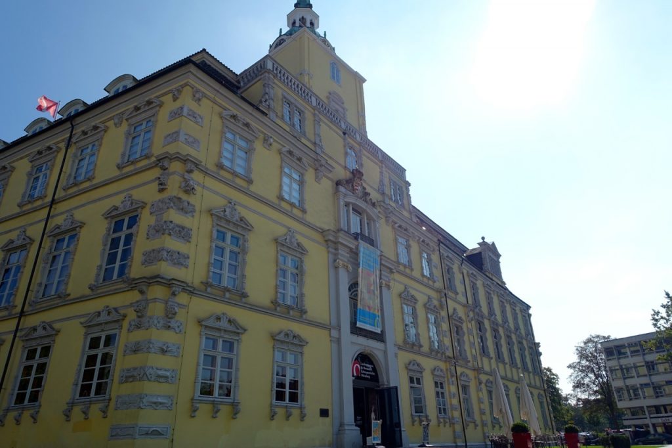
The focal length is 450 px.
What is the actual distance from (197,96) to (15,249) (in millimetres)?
10694

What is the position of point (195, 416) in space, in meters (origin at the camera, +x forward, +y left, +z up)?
(13.87, 4.38, -5.99)

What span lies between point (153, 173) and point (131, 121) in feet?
12.9

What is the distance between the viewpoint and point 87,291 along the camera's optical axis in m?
16.0

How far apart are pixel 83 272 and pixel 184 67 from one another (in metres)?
9.11

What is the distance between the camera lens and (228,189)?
1825cm

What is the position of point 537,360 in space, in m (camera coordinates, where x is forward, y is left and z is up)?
(50.00, -22.62, -15.26)

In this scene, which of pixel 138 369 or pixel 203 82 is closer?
pixel 138 369

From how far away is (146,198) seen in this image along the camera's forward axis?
16.5 m

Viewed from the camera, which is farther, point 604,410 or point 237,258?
point 604,410

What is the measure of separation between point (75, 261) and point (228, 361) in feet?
24.0

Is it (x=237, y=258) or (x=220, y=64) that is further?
(x=220, y=64)

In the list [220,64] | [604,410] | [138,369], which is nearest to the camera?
[138,369]

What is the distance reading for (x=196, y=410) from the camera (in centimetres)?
1391

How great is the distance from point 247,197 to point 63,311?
804cm

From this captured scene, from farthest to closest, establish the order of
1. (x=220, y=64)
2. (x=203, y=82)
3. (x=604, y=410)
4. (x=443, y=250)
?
(x=604, y=410)
(x=443, y=250)
(x=220, y=64)
(x=203, y=82)

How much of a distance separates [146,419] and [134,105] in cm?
1322

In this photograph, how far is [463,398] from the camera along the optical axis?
30859mm

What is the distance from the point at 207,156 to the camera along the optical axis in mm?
17922

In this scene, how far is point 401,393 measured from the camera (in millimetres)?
24734

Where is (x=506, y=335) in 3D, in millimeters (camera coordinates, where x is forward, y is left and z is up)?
(43000, -16476, -10721)

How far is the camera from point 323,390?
63.1ft

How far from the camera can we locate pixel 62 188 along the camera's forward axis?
782 inches
